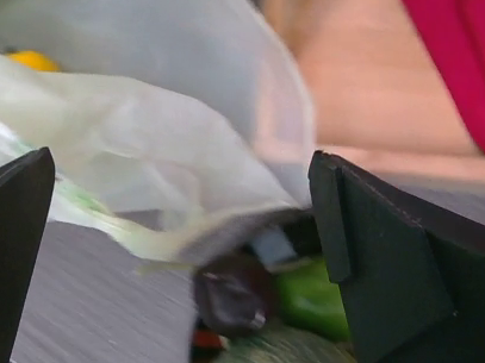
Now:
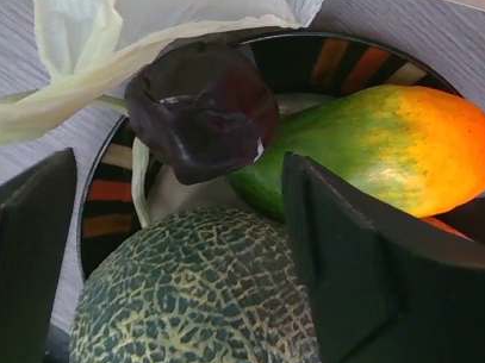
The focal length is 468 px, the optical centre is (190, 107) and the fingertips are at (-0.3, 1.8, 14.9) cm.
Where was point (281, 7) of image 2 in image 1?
[285, 195]
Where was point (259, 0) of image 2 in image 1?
[270, 193]
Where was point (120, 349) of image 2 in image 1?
out of view
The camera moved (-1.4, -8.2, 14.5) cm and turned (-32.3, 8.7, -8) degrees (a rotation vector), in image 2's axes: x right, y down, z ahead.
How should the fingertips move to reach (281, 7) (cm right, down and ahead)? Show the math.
Same point in image 1: (285, 195)
Lens distortion: small
Corrected for the turn = (285, 195) rotated by (32.3, -8.7, 8) degrees = (220, -69)
Disparity in y = -69 - 7 = -76 px
Pixels from centre = -69 - 107 = -176 px
Depth = (focal length * move down - pixels from centre * move ahead) / disparity = (468 * (-8.2) - (-176) * 14.5) / (-76) = (-3837.6 - (-2552)) / (-76) = -1285.6 / (-76) = 16.9 cm
Right of the camera = (x - centre x) * depth / focal length = (281 - 190) * 16.9 / 468 = 3.3 cm
Down from the camera = (y - centre y) * depth / focal length = (7 - 107) * 16.9 / 468 = -3.6 cm
Offset = (right, down, depth) - fingertips = (3.3, -3.6, 16.9) - (-0.3, 1.8, 14.9) = (3.6, -5.4, 2.0) cm
Between the fingers? no
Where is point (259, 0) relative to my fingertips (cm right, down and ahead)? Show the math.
Same point in image 1: (270, 193)
Lens distortion: small
Corrected for the turn = (270, 193) rotated by (32.3, -8.7, 8) degrees = (205, -74)
Disparity in y = -74 - 0 = -74 px
Pixels from centre = -74 - 107 = -181 px
Depth = (focal length * move down - pixels from centre * move ahead) / disparity = (468 * (-8.2) - (-181) * 14.5) / (-74) = (-3837.6 - (-2624.5)) / (-74) = -1213.1 / (-74) = 16.4 cm
Right of the camera = (x - centre x) * depth / focal length = (259 - 190) * 16.4 / 468 = 2.4 cm
Down from the camera = (y - centre y) * depth / focal length = (0 - 107) * 16.4 / 468 = -3.7 cm
Offset = (right, down, depth) - fingertips = (2.4, -3.7, 16.4) - (-0.3, 1.8, 14.9) = (2.7, -5.5, 1.5) cm
Between the fingers? no
